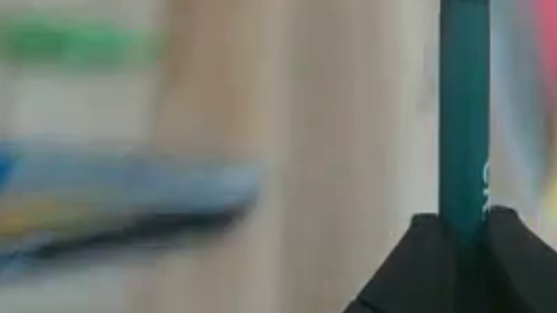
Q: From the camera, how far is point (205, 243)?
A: approx. 219 mm
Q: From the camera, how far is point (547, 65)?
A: approx. 223 mm
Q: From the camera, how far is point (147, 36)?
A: approx. 241 mm
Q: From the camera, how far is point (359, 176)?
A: approx. 222 mm
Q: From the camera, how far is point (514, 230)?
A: approx. 94 mm
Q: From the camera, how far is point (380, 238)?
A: approx. 216 mm
